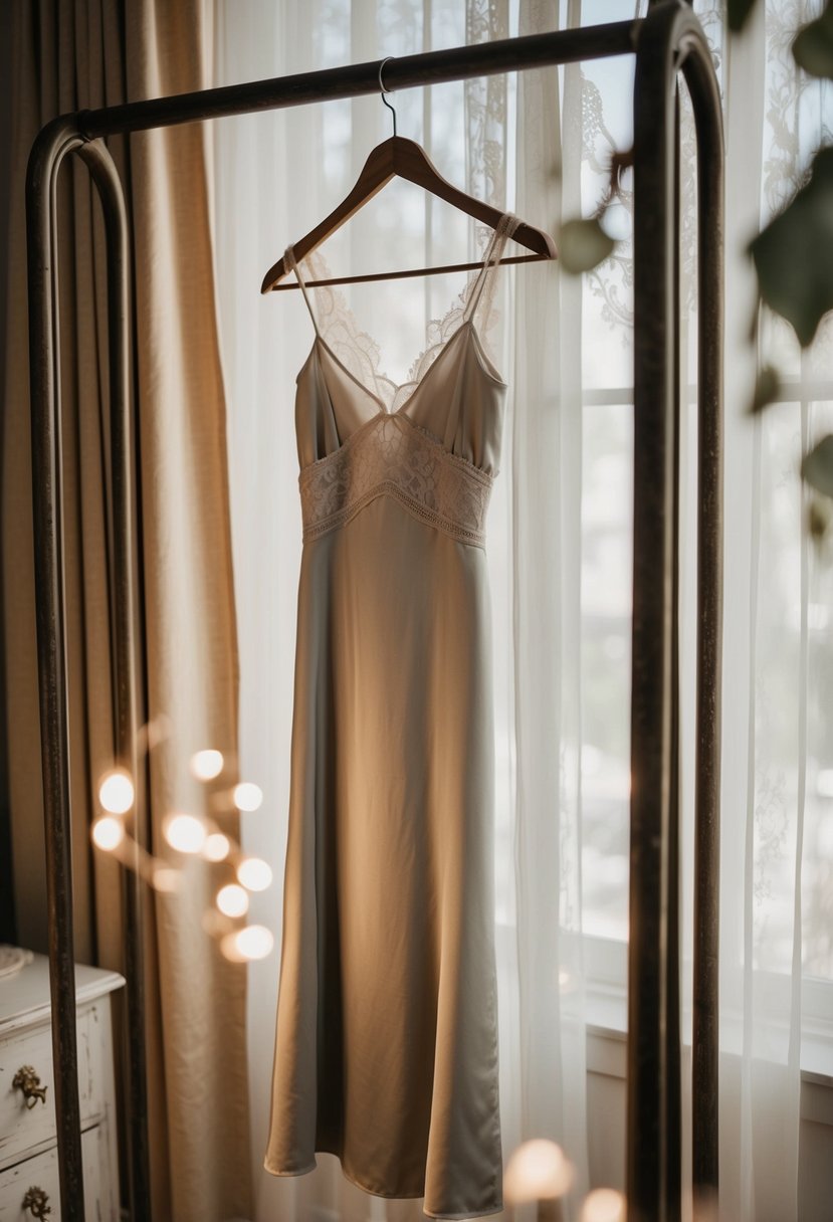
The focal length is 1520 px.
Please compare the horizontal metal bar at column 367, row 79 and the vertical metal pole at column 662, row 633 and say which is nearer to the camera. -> vertical metal pole
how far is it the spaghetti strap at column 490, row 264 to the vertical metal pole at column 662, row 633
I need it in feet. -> 2.5
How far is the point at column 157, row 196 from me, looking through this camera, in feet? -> 10.0
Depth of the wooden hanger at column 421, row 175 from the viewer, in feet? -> 7.7
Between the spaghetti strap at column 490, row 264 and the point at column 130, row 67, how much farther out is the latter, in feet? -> 2.5
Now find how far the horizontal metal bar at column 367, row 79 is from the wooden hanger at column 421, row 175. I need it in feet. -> 0.8
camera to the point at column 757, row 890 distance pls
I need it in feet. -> 8.5
